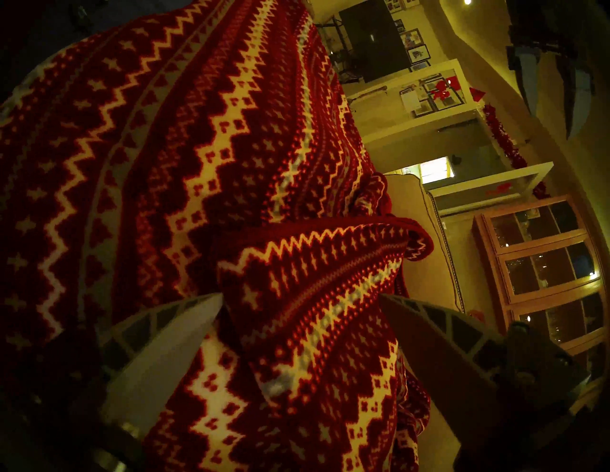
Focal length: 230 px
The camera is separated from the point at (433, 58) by 358.7 cm.
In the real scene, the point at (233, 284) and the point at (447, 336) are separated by 9.7 cm, point to point.
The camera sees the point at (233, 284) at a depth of 11.9 cm.
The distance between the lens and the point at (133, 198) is 11.4 cm.
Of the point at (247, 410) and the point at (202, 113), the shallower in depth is the point at (247, 410).
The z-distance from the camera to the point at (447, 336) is 6.7 cm.
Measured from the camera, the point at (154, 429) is 8.4 cm away.
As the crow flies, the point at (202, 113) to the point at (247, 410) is 18.0 cm.
